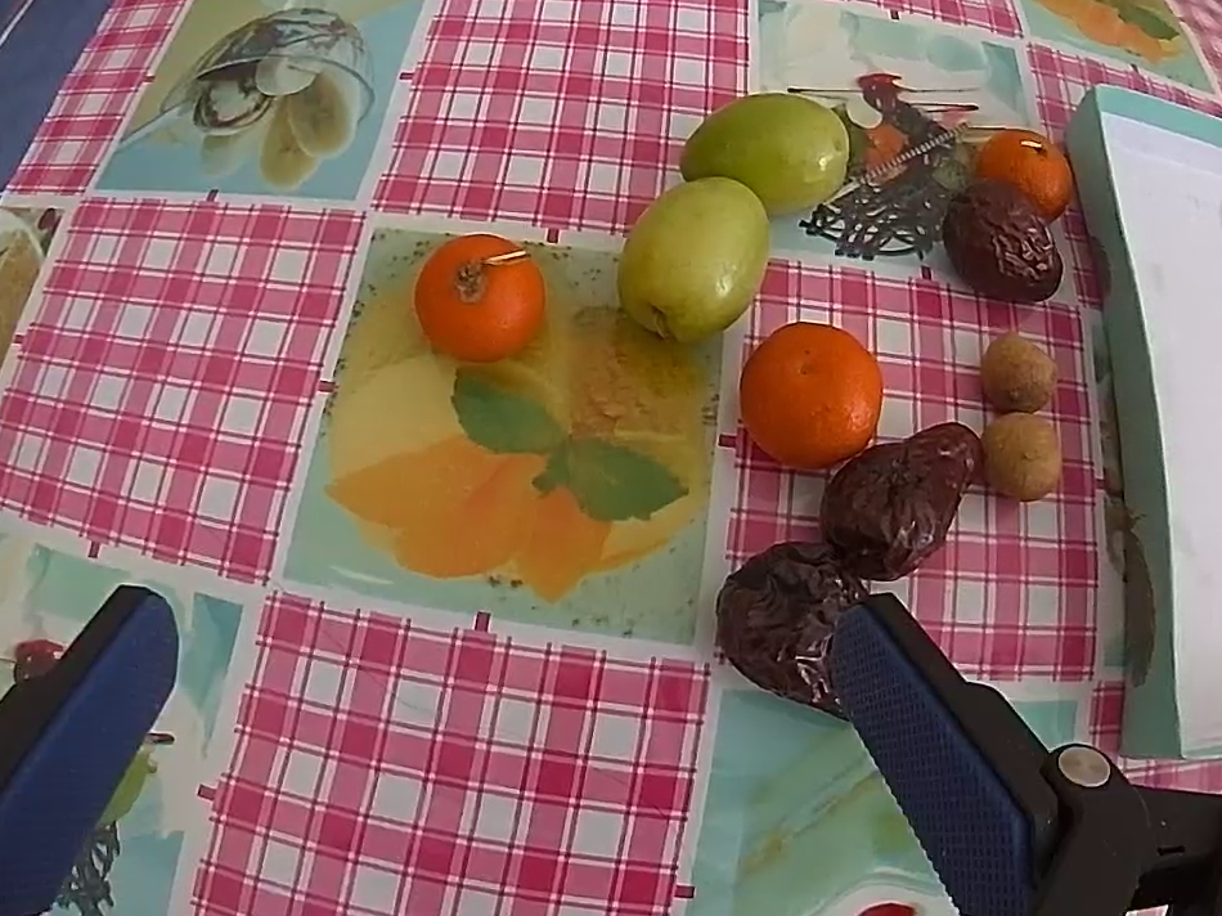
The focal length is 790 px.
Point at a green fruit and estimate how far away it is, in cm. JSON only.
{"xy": [695, 254], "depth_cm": 19.6}
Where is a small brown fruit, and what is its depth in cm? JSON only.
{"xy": [1024, 463], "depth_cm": 17.6}
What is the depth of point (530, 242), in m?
0.240
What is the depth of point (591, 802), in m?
0.173
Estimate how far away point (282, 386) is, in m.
0.229
